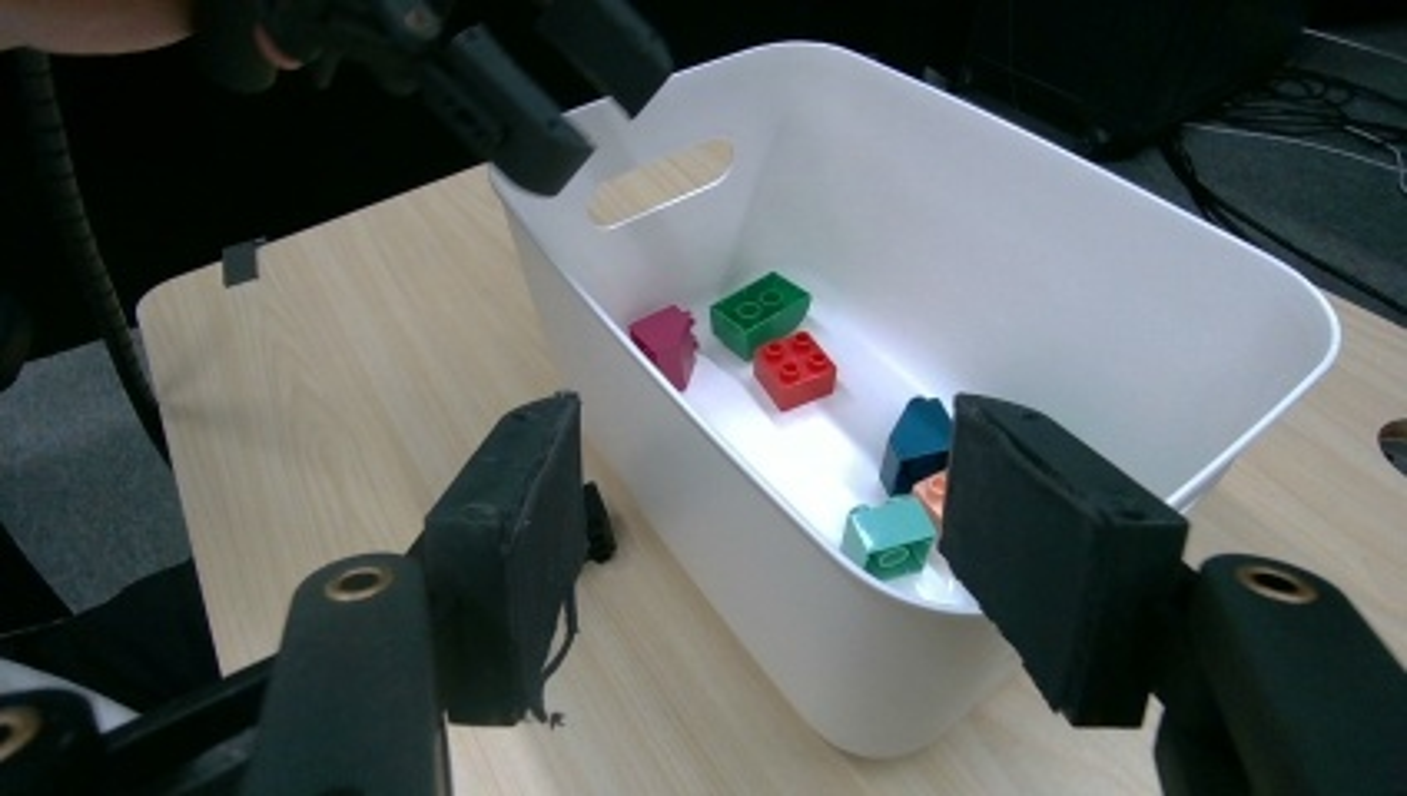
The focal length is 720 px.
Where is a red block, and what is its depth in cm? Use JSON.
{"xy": [794, 369], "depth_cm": 37.0}
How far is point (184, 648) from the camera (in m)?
0.37
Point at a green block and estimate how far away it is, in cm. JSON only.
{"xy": [758, 313], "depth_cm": 39.4}
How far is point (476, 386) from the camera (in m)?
0.40
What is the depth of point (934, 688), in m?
0.19
